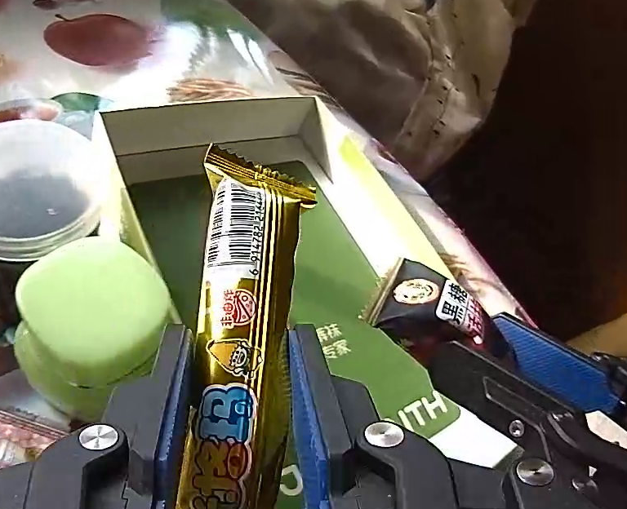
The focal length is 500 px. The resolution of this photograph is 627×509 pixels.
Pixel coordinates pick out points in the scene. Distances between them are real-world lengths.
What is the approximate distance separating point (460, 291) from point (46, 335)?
133mm

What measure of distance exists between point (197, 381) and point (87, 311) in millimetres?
60

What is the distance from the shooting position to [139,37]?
0.357 meters

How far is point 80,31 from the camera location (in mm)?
337

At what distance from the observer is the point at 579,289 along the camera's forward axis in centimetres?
90.3

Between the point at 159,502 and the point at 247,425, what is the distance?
0.037m

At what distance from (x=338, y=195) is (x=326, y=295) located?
3.00 inches

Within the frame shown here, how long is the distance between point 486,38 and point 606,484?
25.42 inches

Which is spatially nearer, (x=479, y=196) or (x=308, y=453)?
(x=308, y=453)

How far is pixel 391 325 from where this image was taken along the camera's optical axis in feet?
0.509

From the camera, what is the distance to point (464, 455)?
0.239m

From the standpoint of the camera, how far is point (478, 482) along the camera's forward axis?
0.077m

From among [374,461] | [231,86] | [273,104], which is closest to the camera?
[374,461]

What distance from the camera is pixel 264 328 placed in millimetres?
118

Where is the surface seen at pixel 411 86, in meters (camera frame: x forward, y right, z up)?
(0.656, 0.139, 0.226)

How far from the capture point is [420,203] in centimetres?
34.8

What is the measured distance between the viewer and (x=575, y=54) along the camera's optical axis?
30.33 inches

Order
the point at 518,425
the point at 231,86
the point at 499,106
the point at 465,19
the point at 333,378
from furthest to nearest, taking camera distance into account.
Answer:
the point at 499,106, the point at 465,19, the point at 231,86, the point at 518,425, the point at 333,378

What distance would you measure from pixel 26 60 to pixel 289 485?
0.319m

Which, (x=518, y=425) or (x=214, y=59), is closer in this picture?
(x=518, y=425)

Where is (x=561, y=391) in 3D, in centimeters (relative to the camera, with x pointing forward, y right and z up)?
(16.1, 9.0, -5.0)

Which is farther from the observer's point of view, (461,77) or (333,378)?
(461,77)

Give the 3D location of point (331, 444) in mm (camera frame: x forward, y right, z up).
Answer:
(81, 4, -32)
